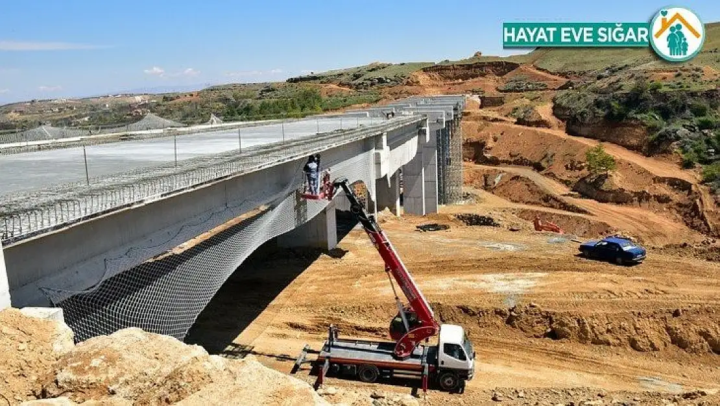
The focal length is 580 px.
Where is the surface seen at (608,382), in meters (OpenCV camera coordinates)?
(6.79, 4.89, 15.96)

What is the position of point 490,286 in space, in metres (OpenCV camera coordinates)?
(4.88, 3.10, 21.84)

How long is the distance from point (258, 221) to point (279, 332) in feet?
18.4

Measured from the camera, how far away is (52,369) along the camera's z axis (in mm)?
7105

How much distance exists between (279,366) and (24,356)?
1013 cm

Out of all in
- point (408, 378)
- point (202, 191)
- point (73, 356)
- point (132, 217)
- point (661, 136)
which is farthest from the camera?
point (661, 136)

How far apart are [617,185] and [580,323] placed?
1060 inches

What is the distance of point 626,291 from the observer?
20.7m

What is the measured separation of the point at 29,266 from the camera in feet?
28.4

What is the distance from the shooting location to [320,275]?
23.8 metres

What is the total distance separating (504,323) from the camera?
63.3 ft

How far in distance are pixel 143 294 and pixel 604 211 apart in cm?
3565

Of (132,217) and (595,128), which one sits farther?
(595,128)

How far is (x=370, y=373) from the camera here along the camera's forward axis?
1507 cm

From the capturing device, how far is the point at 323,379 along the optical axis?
14930 millimetres

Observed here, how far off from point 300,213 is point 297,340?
4.21 m

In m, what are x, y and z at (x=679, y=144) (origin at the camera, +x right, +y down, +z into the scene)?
(25.72, -4.70, 47.06)

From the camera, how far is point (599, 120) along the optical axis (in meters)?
56.0

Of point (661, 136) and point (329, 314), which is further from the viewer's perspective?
point (661, 136)

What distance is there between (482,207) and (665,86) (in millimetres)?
31242

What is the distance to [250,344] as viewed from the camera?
18.1 meters

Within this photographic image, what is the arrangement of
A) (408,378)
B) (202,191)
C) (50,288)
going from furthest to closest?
(408,378), (202,191), (50,288)
